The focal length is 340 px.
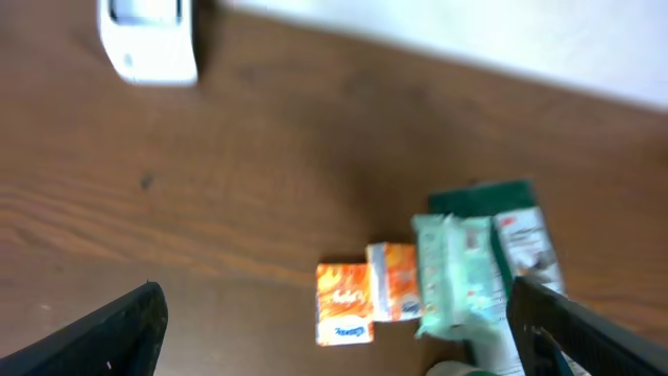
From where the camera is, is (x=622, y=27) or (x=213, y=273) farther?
(x=622, y=27)

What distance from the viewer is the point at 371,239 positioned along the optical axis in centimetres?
38.3

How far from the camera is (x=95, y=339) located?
0.069 meters

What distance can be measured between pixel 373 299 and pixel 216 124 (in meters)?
0.263

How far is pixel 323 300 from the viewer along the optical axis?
326 millimetres

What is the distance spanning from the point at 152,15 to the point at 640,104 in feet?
2.273

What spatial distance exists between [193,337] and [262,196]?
15.5 cm

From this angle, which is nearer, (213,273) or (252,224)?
(213,273)

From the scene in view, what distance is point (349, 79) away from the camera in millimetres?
450

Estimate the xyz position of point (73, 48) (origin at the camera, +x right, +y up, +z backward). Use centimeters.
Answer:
(-30.8, 16.5, -40.1)

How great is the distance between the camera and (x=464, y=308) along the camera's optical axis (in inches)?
13.63

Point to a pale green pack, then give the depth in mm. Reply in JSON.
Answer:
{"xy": [453, 274], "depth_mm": 356}

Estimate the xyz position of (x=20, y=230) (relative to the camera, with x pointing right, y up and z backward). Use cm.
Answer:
(-30.4, -4.3, -32.9)

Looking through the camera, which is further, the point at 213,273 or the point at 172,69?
the point at 172,69

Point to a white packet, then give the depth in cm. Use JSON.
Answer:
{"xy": [527, 242], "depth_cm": 39.1}

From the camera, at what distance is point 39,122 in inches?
14.41

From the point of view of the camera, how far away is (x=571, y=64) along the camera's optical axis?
1.560 ft

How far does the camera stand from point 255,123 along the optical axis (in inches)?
16.03

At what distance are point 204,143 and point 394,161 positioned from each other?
0.744 feet
